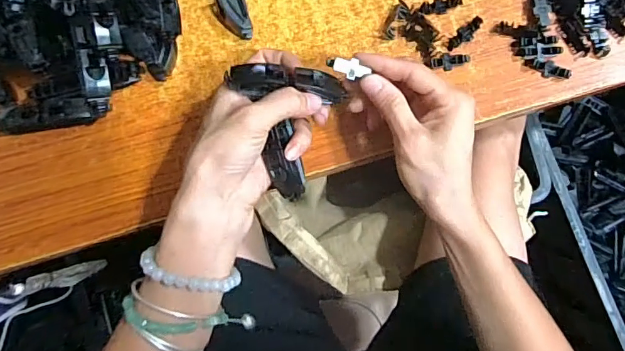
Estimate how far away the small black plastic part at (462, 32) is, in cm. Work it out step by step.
Endpoints: (446, 47), (483, 19)
True size: about 3.7 cm
Size in the image = sqrt((483 - 446)^2 + (47 - 19)^2) = 46 px
Focal length: about 460 px
Distance = focal length * true size / size in the image = 460 * 3.7 / 46 = 37.0 cm
